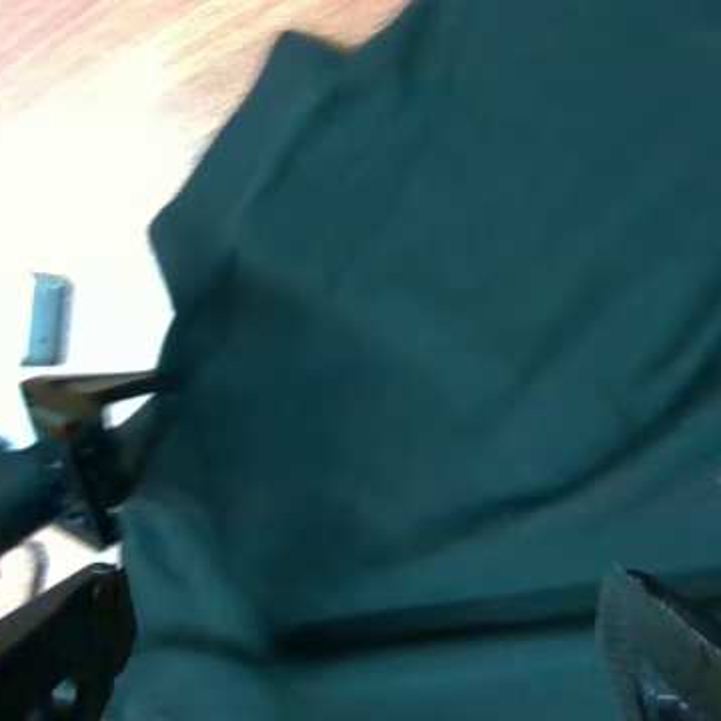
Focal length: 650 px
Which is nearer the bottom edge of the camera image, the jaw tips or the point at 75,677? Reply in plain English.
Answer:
The point at 75,677 is nearer the bottom of the camera image than the jaw tips.
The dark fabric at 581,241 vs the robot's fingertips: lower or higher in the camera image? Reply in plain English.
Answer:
In the camera image, the dark fabric at 581,241 appears higher than the robot's fingertips.
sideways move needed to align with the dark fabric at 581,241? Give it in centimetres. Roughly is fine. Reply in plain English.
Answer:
The lateral move that lines the hand up with the dark fabric at 581,241 is 10 cm to the right.
